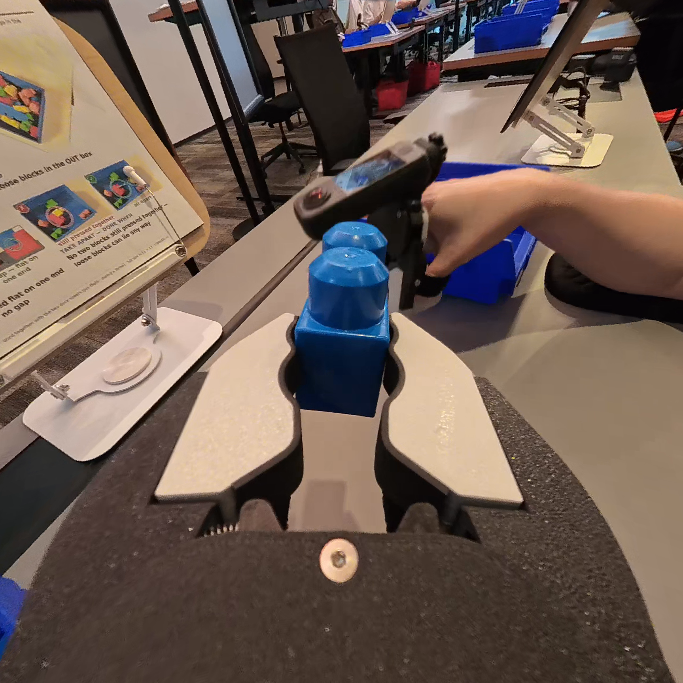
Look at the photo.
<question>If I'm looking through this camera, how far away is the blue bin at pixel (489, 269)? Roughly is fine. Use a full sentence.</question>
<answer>In camera coordinates, the blue bin at pixel (489, 269) has a depth of 375 millimeters.</answer>
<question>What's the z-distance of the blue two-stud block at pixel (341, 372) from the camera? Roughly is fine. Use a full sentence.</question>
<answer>Along the camera's viewing axis, the blue two-stud block at pixel (341, 372) is 113 millimeters out.</answer>
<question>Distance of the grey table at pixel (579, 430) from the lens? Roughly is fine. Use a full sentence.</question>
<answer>From where the picture was taken, the grey table at pixel (579, 430) is about 292 millimeters away.</answer>
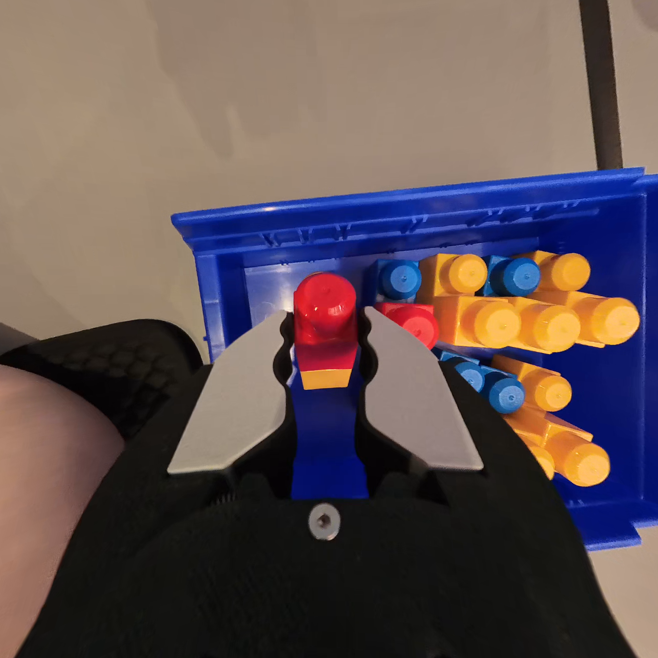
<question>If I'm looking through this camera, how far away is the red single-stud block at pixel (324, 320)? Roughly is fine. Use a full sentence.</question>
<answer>In camera coordinates, the red single-stud block at pixel (324, 320) has a depth of 119 millimeters.</answer>
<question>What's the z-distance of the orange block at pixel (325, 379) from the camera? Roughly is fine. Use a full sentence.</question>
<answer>Along the camera's viewing axis, the orange block at pixel (325, 379) is 171 millimeters out.</answer>
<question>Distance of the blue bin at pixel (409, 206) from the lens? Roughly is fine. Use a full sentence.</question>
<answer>From where the picture was taken, the blue bin at pixel (409, 206) is about 152 millimeters away.</answer>
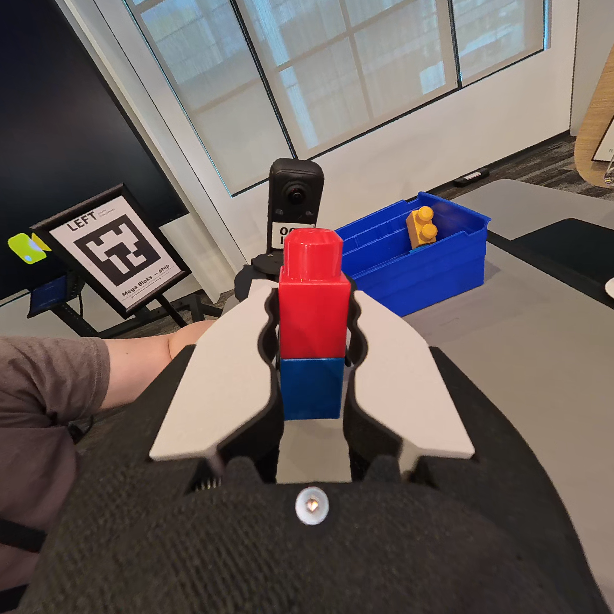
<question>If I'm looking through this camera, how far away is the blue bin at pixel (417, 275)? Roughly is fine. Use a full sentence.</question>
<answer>In camera coordinates, the blue bin at pixel (417, 275) has a depth of 380 millimeters.</answer>
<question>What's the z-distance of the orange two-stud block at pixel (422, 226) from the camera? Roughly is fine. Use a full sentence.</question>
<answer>Along the camera's viewing axis, the orange two-stud block at pixel (422, 226) is 499 millimeters out.</answer>
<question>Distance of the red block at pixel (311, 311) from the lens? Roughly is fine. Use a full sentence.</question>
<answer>From where the picture was taken, the red block at pixel (311, 311) is about 124 millimeters away.</answer>
